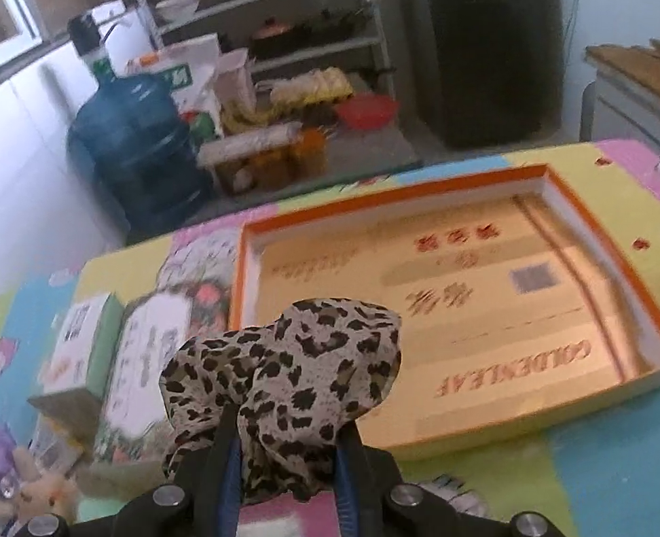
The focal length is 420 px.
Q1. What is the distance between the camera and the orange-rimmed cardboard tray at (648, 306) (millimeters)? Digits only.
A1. 232

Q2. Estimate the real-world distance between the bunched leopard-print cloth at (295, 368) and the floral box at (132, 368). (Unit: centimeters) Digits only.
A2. 17.7

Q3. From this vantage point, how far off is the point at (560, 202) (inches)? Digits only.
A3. 13.4

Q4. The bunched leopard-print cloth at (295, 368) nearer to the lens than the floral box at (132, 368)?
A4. yes

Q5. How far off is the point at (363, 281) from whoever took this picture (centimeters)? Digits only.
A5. 33.2

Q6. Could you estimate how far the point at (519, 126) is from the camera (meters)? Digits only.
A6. 1.940

